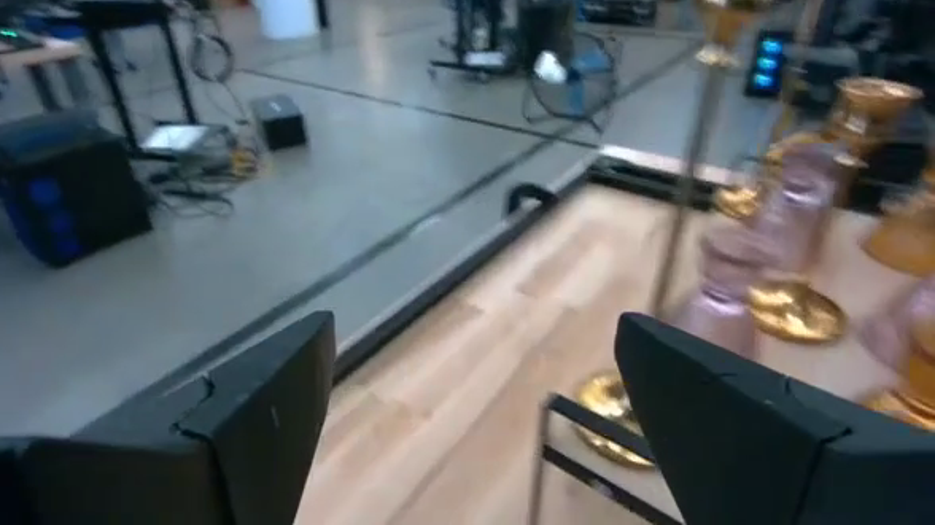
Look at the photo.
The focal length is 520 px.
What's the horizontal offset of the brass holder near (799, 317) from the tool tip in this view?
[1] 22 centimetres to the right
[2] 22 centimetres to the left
[1]

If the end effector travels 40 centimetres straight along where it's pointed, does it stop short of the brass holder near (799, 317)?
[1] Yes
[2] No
[2]

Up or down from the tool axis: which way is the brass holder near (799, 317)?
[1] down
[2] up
[1]

